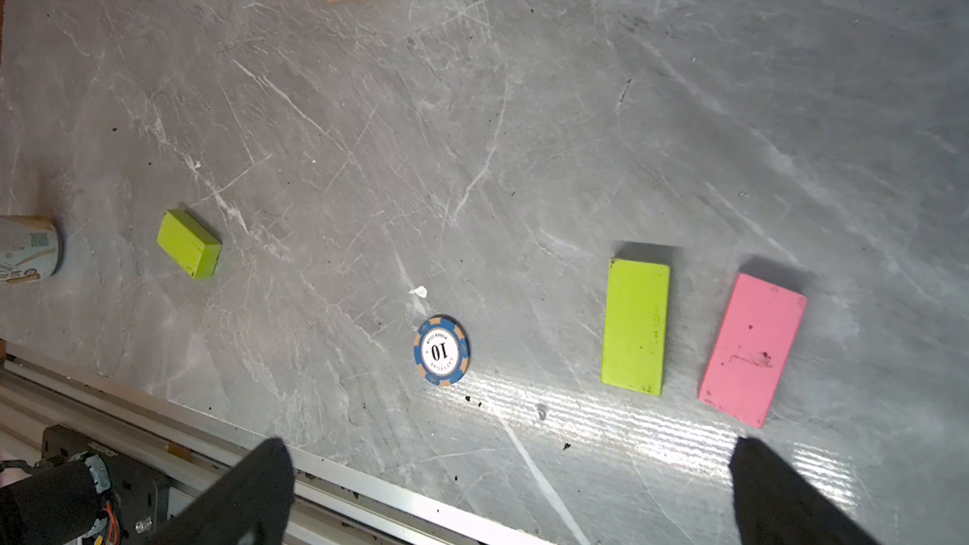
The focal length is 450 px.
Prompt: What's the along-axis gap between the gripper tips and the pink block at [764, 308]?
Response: 9.7 centimetres.

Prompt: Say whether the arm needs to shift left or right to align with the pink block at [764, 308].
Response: Right.

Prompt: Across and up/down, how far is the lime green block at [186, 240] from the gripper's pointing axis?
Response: Left 26.2 centimetres, then down 10.1 centimetres.

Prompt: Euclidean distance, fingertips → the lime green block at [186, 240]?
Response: 38.2 centimetres.

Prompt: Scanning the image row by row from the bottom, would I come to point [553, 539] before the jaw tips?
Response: Yes.

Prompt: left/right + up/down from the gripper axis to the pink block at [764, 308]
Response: Right 11.7 centimetres, then down 4.1 centimetres.

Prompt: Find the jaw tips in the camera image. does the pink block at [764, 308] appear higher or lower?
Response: Higher.

